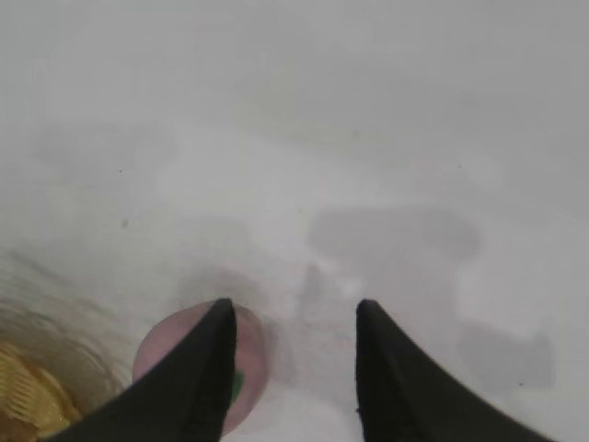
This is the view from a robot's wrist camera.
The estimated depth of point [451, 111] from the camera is 25.4 centimetres.
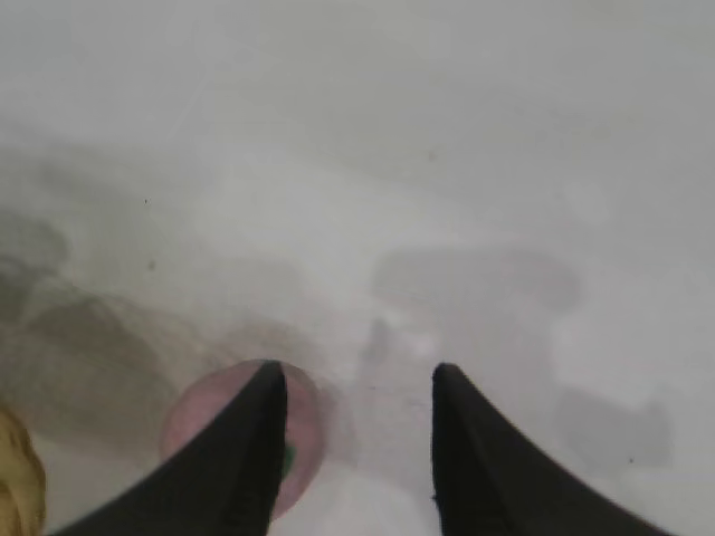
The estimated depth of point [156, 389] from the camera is 27.2 centimetres.
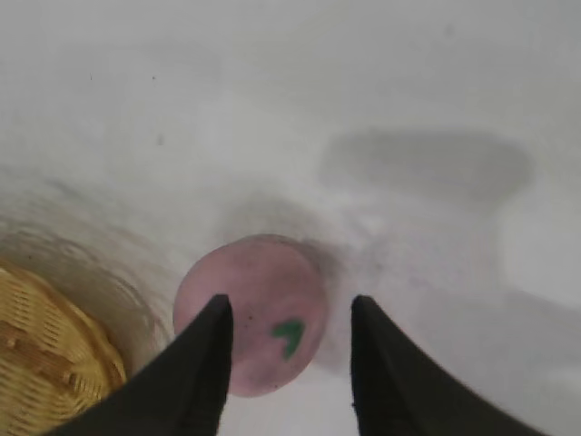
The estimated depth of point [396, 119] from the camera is 20.6 centimetres.
